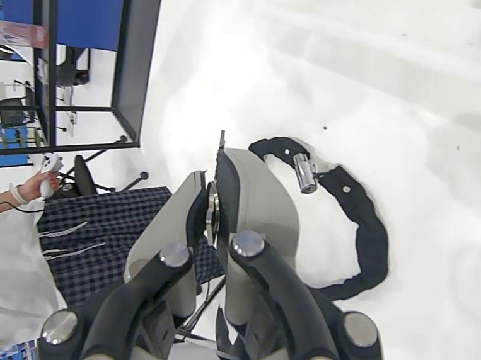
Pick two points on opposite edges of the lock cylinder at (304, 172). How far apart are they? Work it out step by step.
True span ~ 5.1 cm
Edge pixels: (299, 153), (310, 193)
Apparent span = sqrt((310 - 299)**2 + (193 - 153)**2) = 41 px
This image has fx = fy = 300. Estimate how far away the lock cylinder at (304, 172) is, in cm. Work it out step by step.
Distance from the camera = focal length * true span / apparent span = 300 * 5.1 / 41 = 37.3 cm
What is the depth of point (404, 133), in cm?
29.0
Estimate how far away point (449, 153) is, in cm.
26.2
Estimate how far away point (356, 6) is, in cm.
28.0
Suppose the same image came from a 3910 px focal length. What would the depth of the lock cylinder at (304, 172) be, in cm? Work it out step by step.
Distance from the camera = focal length * true span / apparent span = 3910 * 5.1 / 41 = 486.4 cm
